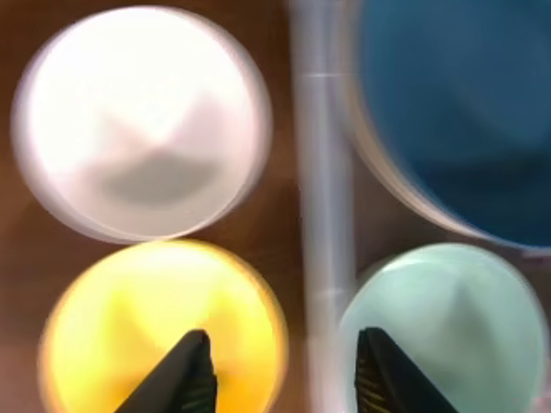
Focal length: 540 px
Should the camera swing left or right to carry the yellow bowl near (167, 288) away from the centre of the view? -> right
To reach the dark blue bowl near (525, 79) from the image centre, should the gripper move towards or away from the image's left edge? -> away from
